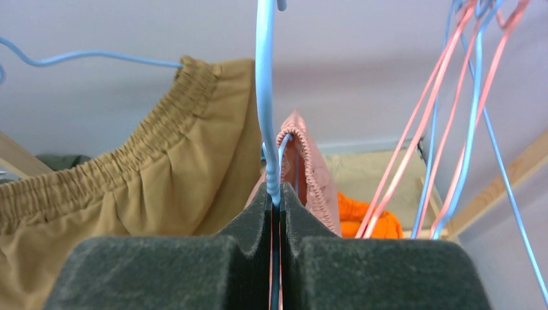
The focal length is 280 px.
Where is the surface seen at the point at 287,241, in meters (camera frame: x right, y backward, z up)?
(0.002, -0.074, -0.022)

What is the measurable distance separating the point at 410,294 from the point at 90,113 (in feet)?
2.358

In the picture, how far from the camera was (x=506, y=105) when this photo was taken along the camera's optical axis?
1.511 ft

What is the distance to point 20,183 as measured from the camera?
231 mm

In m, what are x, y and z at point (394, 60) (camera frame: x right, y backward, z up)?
(0.217, -0.525, 0.187)

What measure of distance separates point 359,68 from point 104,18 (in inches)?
17.49

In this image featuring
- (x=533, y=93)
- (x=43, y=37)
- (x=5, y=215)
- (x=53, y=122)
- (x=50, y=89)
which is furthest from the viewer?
(x=53, y=122)

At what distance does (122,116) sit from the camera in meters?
0.610

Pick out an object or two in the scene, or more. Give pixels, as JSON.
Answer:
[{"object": "hanger", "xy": [267, 115]}]

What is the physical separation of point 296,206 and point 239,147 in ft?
0.787

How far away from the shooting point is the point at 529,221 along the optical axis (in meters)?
0.448

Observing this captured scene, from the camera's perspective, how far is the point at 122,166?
0.914ft

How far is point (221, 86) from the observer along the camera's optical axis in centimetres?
29.5

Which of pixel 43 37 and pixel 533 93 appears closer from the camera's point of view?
pixel 533 93

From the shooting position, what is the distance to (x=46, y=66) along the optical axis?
1.652 ft

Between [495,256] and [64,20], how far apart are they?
84.6 cm

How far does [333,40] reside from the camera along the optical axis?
0.487 meters

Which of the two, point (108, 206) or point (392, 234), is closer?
point (108, 206)
